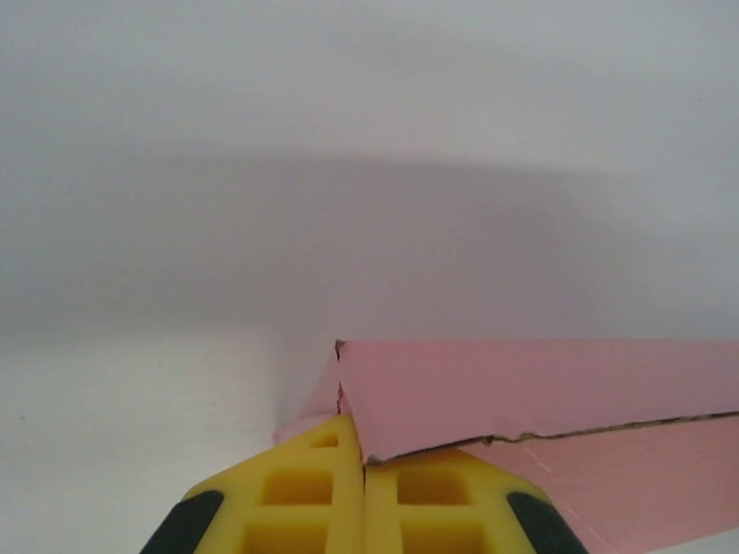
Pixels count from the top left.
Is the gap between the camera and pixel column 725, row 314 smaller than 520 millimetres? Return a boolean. true
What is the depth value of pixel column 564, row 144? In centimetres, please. 23.4 centimetres
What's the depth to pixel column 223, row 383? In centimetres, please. 17.0 centimetres
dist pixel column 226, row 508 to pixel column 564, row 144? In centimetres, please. 23.4 centimetres
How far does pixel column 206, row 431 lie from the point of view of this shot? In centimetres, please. 16.7 centimetres
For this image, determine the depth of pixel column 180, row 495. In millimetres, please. 161 millimetres
